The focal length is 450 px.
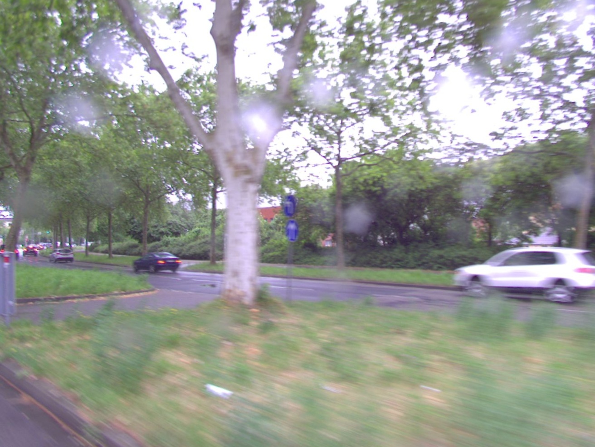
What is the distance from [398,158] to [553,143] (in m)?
9.56

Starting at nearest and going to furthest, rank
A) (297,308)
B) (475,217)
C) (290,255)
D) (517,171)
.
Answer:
1. (297,308)
2. (290,255)
3. (517,171)
4. (475,217)

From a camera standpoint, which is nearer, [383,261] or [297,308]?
[297,308]

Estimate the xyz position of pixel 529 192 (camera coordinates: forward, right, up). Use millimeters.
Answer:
(21125, 11295, 1495)

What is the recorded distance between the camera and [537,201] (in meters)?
22.3

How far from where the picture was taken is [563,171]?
62.8 feet

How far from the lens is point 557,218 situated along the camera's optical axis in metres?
24.9

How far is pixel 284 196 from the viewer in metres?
12.2

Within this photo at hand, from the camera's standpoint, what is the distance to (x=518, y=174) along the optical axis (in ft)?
66.3

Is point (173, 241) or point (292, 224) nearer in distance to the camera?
point (292, 224)

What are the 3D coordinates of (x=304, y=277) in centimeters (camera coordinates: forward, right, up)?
(2403, 37, -278)

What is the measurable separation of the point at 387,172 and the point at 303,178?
5.15 metres

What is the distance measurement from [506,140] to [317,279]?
10982mm

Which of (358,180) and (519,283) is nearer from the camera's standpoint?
(519,283)

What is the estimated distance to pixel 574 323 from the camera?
6658 mm

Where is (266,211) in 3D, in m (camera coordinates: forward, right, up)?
(59.10, -3.82, 1.51)

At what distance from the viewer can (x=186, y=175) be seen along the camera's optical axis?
37.4m

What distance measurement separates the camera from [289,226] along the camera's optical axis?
1196 centimetres

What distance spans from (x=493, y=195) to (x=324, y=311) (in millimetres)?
17660

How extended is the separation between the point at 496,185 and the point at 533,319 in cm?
1803

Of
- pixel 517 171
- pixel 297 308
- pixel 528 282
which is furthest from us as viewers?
pixel 517 171

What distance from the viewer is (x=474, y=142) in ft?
59.0

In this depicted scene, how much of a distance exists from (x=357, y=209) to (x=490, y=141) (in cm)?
1260
